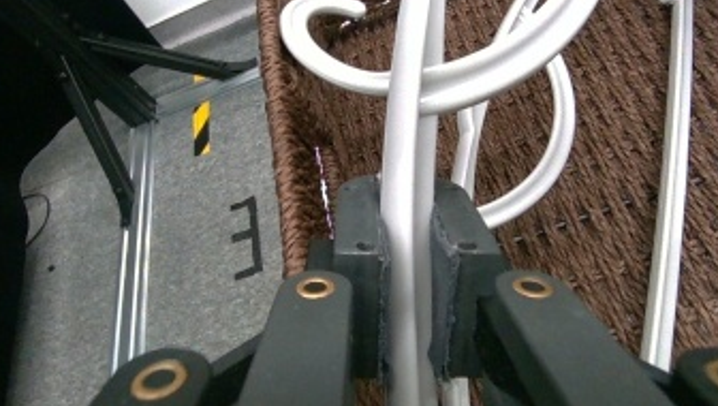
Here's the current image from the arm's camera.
Distance (point [77, 368], point [714, 161]) (inches)	47
nearest pick (point [152, 272], point [466, 3])	point [466, 3]
viewer distance to point [77, 368] (inches)	40
depth difference (point [146, 216] farther than point [522, 133]) (inches)	36
estimated depth of point [714, 161] (inches)	8
